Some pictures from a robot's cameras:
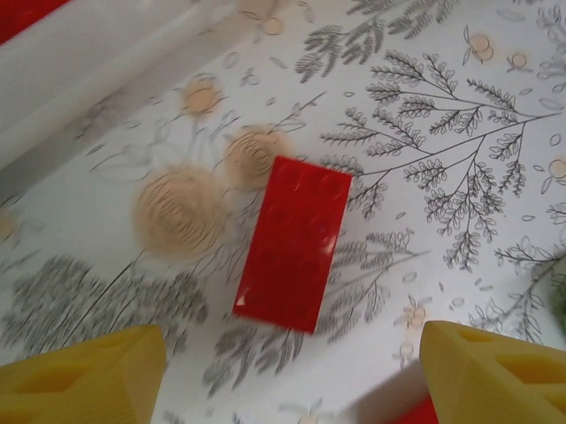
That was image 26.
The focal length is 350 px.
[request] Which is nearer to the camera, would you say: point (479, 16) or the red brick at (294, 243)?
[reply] red brick at (294, 243)
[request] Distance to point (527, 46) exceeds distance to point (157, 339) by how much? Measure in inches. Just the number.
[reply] 2.9
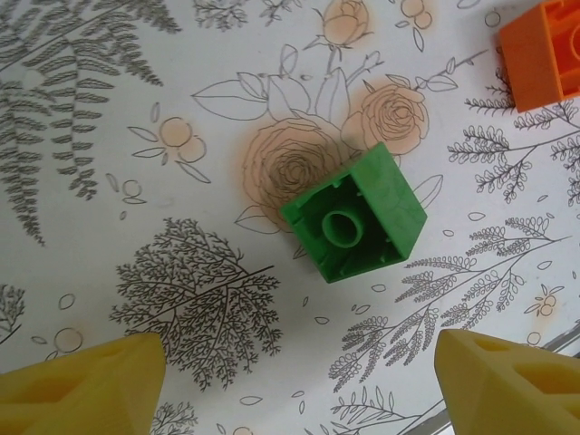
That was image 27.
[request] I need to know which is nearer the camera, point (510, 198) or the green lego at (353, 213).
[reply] green lego at (353, 213)
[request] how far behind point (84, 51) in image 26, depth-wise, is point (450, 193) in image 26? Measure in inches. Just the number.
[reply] 1.6
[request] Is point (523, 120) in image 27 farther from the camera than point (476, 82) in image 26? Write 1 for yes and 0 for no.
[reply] 0
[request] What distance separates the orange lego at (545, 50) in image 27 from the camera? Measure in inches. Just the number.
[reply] 4.5
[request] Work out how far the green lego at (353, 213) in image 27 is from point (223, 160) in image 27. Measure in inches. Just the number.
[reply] 2.0
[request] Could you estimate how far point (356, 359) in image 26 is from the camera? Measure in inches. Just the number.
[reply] 5.7
